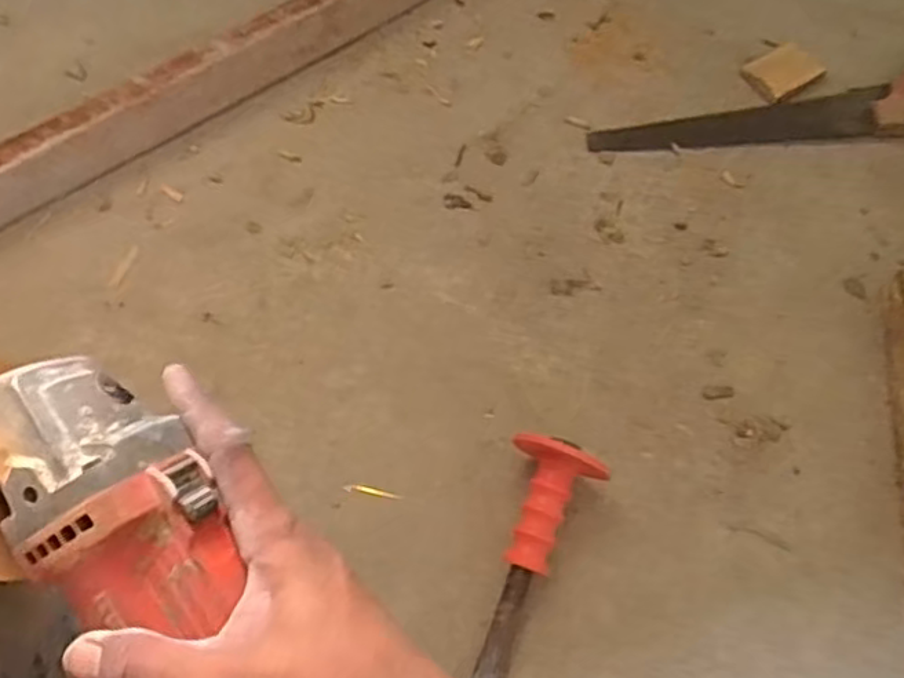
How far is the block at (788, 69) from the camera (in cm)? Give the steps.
Edge pixels: (753, 89), (810, 54)
Physical span ≈ 6.9 cm
Span in pixels = √((810 − 753)² + (89 − 54)²) = 67 px
Focal length ≈ 810 px
Depth = focal length × physical span ÷ span in pixels = 810 × 6.9 ÷ 67 = 83.4 cm
